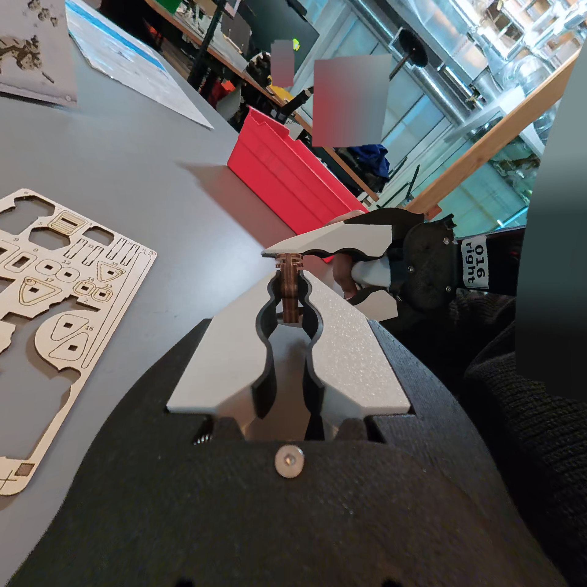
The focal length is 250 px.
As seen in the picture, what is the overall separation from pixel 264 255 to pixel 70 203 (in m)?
0.158

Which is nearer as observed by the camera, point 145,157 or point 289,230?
point 145,157

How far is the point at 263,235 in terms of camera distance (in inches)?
14.84

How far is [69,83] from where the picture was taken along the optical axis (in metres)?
0.249

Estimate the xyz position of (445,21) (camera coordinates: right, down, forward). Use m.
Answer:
(2.190, -3.908, 3.539)

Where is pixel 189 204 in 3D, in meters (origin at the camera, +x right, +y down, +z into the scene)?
(-0.126, -0.108, 0.299)

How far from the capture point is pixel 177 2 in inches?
66.48

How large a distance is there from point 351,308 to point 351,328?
0.012m

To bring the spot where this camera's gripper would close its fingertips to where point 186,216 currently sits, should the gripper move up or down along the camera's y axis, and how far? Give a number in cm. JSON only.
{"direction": "up", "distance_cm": 7.3}

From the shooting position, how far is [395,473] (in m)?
0.049

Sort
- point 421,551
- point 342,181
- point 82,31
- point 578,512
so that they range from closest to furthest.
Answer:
point 421,551 < point 578,512 < point 82,31 < point 342,181

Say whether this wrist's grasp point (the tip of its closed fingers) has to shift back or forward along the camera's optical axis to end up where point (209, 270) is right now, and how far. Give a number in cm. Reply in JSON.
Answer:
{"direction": "forward", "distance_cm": 9.5}

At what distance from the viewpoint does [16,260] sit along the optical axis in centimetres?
14.2

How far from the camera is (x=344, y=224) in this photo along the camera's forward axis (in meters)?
0.180

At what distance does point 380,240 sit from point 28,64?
13.51 inches

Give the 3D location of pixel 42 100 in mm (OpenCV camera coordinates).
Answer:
(-239, -184, 235)

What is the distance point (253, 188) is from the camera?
45.9cm

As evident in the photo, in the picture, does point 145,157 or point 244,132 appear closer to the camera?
point 145,157

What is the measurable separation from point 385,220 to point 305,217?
0.278 metres

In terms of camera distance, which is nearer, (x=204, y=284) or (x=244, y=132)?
(x=204, y=284)

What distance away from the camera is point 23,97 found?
228mm

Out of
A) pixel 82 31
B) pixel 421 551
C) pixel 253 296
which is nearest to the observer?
pixel 421 551

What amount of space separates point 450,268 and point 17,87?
0.407 metres

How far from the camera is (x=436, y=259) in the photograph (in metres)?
0.199

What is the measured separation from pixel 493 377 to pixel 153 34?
338.0cm

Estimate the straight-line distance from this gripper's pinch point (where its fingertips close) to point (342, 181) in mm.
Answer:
1752

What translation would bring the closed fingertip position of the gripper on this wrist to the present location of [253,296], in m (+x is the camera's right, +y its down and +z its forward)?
(-0.017, 0.016, -0.047)
